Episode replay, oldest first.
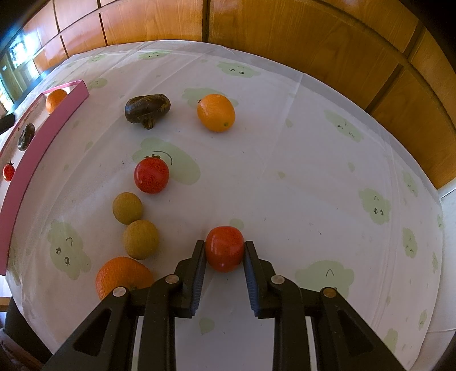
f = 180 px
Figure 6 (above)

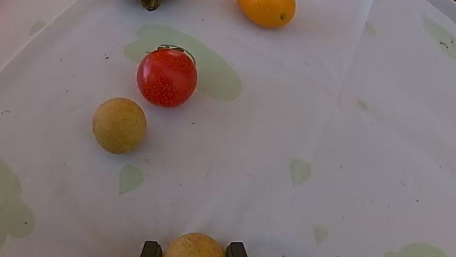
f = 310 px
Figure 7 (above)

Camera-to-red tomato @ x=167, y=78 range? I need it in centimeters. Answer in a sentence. The range from the camera to the red tomato @ x=167, y=78 is 13.2 cm.
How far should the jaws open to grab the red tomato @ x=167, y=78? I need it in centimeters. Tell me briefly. The red tomato @ x=167, y=78 has a width of 2.8 cm.
